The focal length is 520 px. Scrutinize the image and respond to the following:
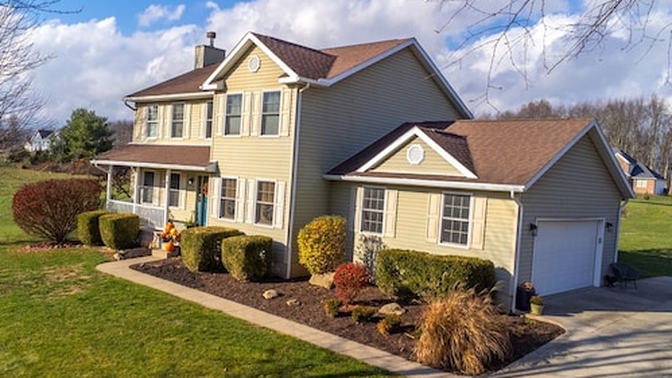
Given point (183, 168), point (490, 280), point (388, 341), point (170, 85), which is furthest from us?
point (170, 85)

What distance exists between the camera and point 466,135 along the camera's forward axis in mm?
15795

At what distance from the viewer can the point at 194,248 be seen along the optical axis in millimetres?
15600

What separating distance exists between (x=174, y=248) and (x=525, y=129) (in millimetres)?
11760

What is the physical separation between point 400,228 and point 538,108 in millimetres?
7266

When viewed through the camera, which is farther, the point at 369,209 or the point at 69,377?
the point at 369,209

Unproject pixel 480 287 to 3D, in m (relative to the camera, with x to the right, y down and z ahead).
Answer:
(3.26, 2.24, 12.15)

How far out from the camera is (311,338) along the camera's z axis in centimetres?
1021

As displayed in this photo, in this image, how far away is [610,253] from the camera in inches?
659

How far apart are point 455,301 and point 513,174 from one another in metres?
4.63

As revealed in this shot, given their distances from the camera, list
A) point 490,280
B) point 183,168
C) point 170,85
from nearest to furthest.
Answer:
point 490,280, point 183,168, point 170,85

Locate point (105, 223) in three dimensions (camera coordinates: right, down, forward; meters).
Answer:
(-8.33, 1.26, 18.48)

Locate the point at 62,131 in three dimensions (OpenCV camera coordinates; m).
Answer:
(-24.29, -5.15, 45.27)

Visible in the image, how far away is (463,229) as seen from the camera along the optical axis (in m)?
13.4

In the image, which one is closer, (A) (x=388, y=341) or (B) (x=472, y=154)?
(A) (x=388, y=341)

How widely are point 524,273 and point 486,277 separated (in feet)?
4.38

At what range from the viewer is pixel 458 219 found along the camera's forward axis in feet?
44.2

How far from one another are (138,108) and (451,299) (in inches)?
715

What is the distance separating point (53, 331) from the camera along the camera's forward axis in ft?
34.2

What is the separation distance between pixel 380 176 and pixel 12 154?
9.34 m

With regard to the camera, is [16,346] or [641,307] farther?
[641,307]

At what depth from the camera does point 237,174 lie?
1696 centimetres

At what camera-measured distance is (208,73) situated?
22.9 meters
